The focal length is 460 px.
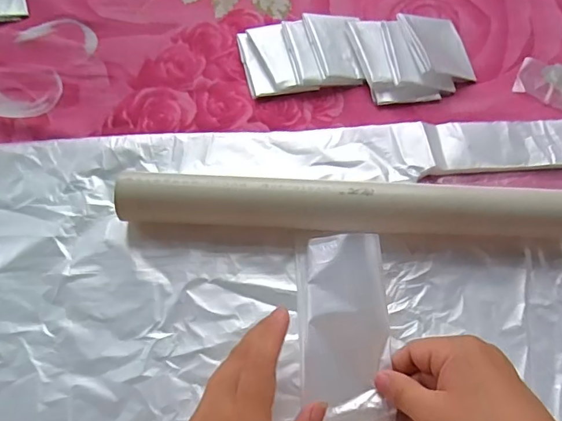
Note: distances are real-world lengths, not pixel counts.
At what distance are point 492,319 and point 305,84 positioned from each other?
0.257 metres

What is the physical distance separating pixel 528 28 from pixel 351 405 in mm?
423

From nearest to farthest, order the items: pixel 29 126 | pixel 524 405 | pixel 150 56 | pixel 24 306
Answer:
pixel 524 405, pixel 24 306, pixel 29 126, pixel 150 56

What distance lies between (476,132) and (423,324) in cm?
18.6

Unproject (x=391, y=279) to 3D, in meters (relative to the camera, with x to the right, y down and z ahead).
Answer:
(0.085, 0.053, 0.352)

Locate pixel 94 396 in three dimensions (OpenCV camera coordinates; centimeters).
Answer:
(-12.5, 12.5, 31.3)

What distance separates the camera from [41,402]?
1.011 ft

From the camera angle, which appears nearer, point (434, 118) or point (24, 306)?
point (24, 306)

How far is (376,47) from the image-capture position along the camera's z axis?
45.0cm

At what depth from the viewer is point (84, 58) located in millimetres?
457

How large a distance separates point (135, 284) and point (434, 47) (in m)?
0.355

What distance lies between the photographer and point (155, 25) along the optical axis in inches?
18.89

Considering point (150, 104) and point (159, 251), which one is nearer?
point (159, 251)

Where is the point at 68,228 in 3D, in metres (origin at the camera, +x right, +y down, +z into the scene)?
(-0.167, 0.014, 0.367)

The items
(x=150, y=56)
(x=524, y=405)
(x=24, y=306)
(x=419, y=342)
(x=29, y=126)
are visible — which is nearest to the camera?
(x=524, y=405)

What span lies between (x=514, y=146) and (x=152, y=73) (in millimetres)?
344

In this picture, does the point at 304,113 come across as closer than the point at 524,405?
No

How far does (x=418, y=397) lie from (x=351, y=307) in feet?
0.248

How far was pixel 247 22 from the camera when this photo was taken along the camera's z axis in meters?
0.486

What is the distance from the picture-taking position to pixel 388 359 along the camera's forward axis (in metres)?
0.309

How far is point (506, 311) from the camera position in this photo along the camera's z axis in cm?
33.9

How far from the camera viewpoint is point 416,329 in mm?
334

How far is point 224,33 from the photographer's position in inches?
18.84
